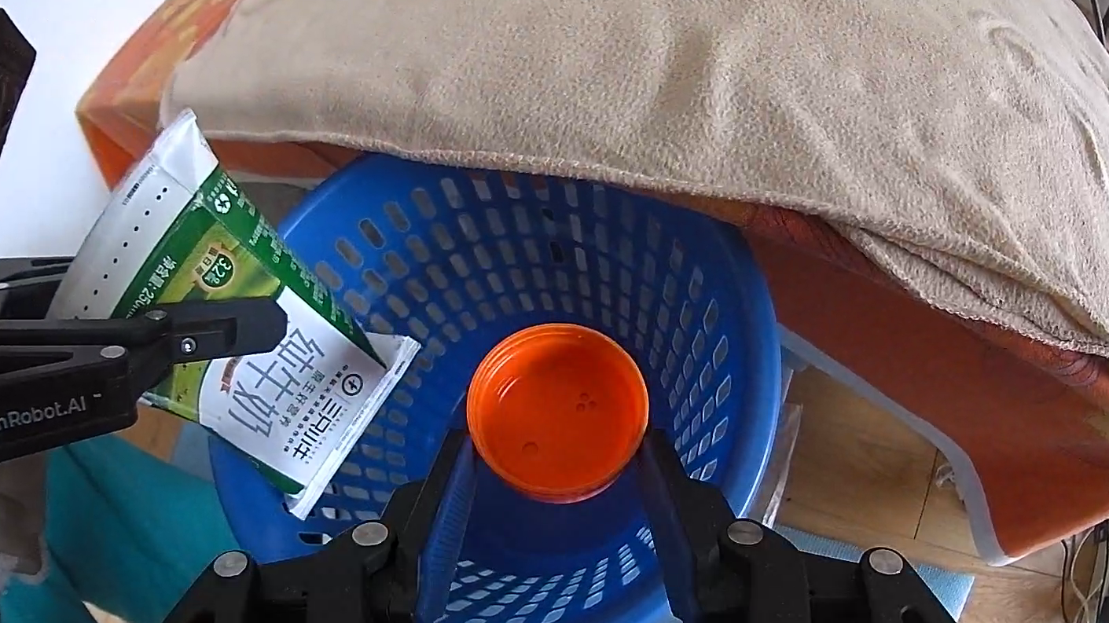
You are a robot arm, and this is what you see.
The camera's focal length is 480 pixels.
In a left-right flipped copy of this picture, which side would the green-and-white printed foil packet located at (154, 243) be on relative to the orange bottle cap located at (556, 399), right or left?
Right.
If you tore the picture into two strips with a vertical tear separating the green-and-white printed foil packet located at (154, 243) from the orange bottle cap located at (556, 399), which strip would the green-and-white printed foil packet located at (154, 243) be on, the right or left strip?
Left.
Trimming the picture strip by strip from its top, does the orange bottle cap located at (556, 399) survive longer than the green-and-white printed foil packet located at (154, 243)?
Yes.
